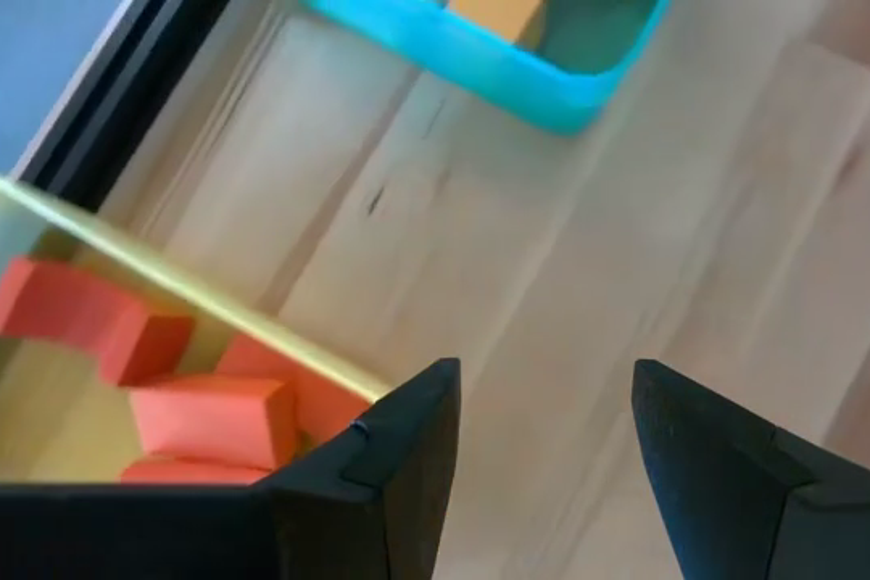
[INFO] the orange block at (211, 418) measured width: 3.1 centimetres
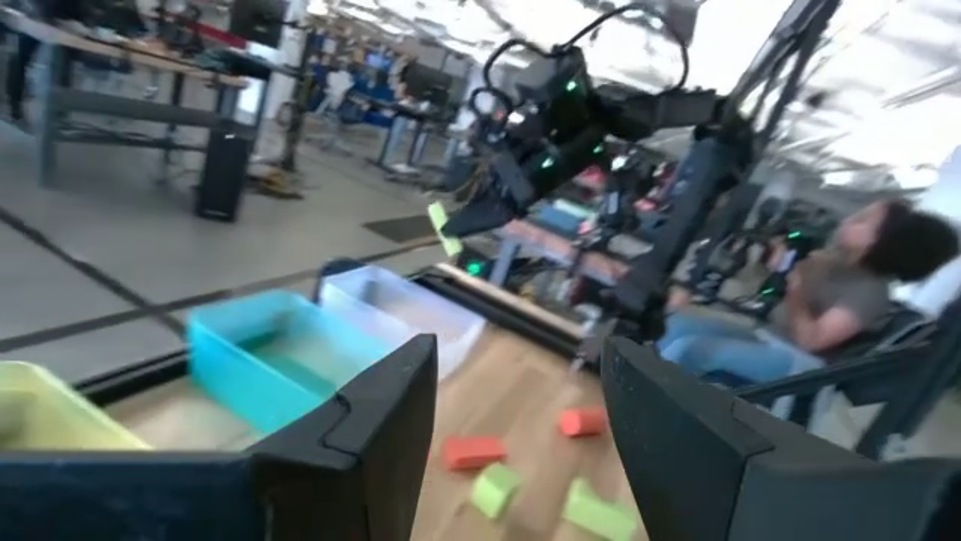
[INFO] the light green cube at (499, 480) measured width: 3.3 centimetres
